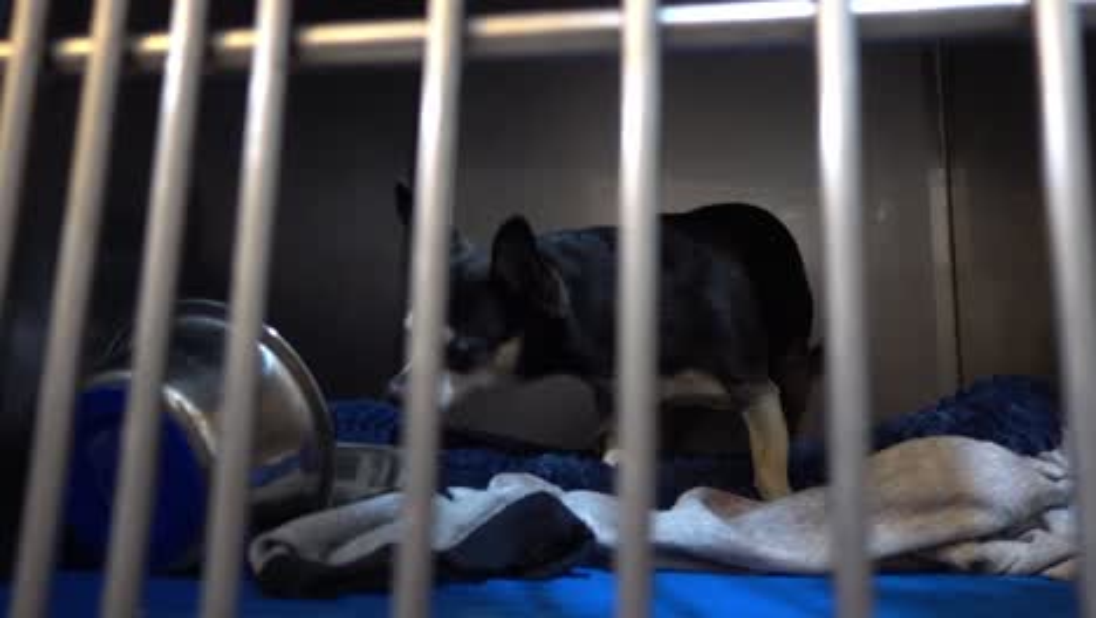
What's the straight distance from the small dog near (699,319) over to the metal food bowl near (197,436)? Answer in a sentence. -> The distance separating the small dog near (699,319) and the metal food bowl near (197,436) is roughly 0.65 m.
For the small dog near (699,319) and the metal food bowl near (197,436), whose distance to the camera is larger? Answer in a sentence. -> Seen from the camera, of the small dog near (699,319) and the metal food bowl near (197,436) the further one is the small dog.
